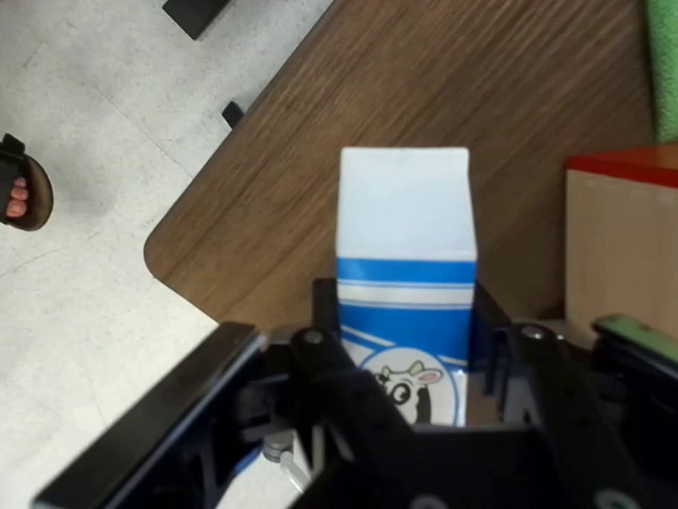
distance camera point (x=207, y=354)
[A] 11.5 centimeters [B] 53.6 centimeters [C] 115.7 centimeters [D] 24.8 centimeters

A

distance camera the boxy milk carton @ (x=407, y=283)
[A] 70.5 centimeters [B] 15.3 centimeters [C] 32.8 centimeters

B

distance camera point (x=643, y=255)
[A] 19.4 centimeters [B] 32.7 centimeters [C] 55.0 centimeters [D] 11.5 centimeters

A

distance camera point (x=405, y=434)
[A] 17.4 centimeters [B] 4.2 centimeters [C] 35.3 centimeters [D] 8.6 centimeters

D

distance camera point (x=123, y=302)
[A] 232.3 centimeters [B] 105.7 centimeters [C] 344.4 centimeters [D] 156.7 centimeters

B

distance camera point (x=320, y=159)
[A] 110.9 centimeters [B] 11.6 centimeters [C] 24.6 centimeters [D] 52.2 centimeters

C

